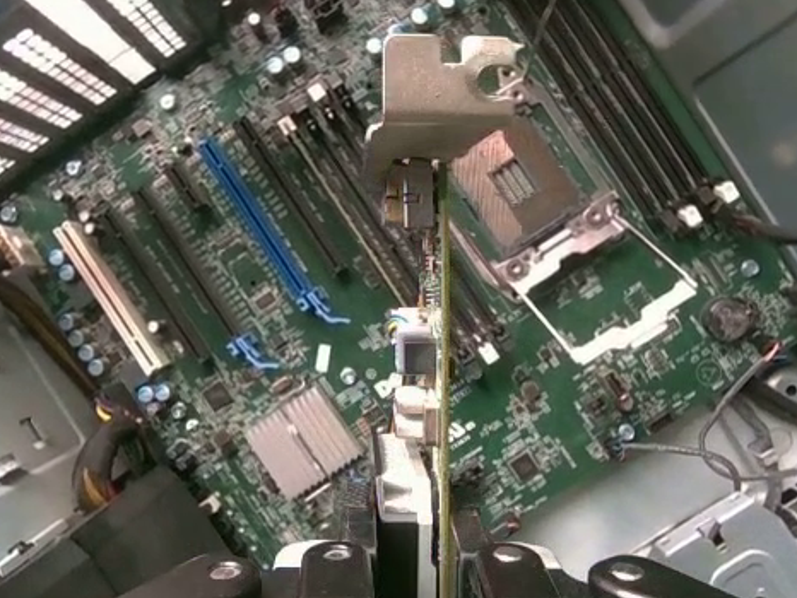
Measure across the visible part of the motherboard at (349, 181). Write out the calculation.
Physical span ≈ 29.4 cm
Edges: (232, 2), (555, 496)
Apparent span = √((555 - 232)² + (496 - 2)²) = 590 px
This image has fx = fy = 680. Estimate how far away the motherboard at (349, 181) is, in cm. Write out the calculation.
Distance = focal length × physical span / apparent span = 680 × 29.4 / 590 = 33.9 cm
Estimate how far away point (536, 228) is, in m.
0.33
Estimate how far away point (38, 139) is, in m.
0.32
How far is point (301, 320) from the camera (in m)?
0.34
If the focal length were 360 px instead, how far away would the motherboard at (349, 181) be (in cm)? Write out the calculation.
Distance = focal length × physical span / apparent span = 360 × 29.4 / 590 = 17.9 cm
